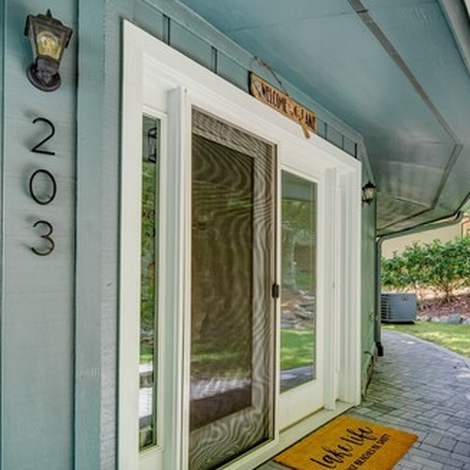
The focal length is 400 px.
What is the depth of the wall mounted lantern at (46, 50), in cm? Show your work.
Endpoints: (48, 9), (48, 92)
Real size ≈ 30.0 cm
Size in the image = 92 − 9 = 83 px
Depth = focal length × real size / size in the image = 400 × 30.0 / 83 = 144.6 cm
